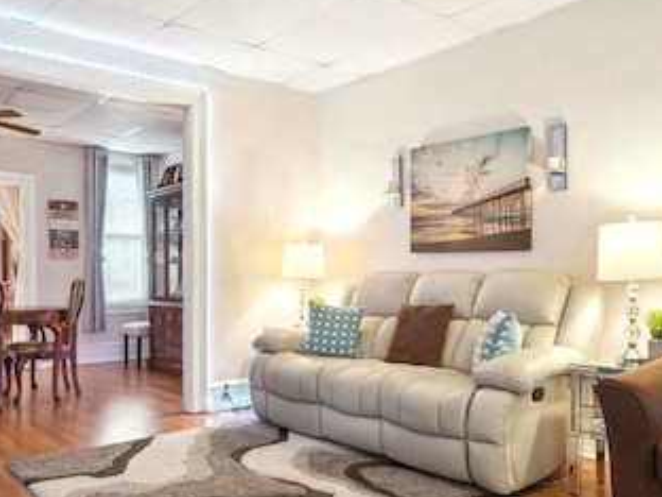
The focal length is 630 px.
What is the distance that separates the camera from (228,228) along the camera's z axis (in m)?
4.93

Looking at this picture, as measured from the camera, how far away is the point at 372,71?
16.0ft

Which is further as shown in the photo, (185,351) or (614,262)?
(185,351)

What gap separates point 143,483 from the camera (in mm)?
3099

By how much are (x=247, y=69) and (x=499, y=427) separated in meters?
3.32

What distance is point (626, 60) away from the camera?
133 inches

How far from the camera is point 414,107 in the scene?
4616mm

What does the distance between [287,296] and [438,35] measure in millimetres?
2333

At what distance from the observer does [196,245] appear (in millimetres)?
4759

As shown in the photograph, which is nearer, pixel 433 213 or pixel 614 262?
pixel 614 262

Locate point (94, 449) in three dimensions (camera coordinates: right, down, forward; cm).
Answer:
(-135, 116, 372)

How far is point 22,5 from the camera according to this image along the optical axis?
3884mm

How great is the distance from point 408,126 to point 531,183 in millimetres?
1172

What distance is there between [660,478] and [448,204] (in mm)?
2482

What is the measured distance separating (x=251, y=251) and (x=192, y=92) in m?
1.25

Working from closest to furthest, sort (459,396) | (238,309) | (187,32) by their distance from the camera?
(459,396) < (187,32) < (238,309)

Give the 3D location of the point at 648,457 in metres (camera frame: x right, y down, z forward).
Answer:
(1.14, 0.75, 2.14)

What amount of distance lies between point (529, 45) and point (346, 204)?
1902mm

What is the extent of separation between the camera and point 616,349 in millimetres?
3341

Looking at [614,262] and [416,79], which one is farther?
[416,79]

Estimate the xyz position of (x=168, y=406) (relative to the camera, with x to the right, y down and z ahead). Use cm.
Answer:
(-123, 123, 495)

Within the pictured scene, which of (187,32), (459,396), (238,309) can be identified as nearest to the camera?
(459,396)

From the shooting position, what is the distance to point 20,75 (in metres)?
4.17
